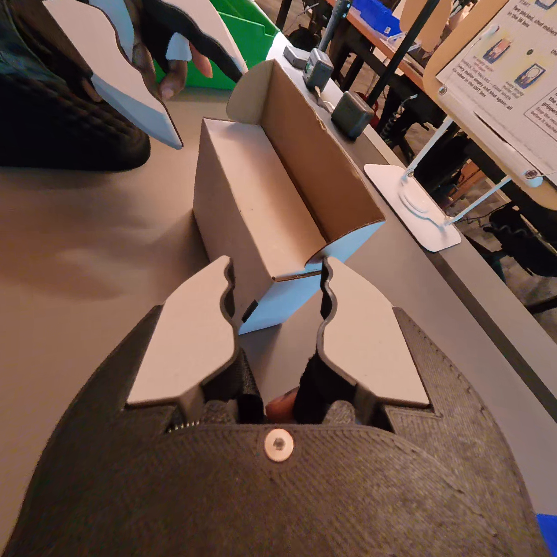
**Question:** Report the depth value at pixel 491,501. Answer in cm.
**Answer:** Approx. 4.6 centimeters.

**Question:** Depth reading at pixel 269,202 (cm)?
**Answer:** Approx. 17.1 centimeters.

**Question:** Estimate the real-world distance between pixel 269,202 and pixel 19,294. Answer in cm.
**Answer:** Approx. 19.1 centimeters.

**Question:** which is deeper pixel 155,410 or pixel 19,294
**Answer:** Pixel 19,294.

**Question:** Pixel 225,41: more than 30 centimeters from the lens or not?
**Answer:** No.

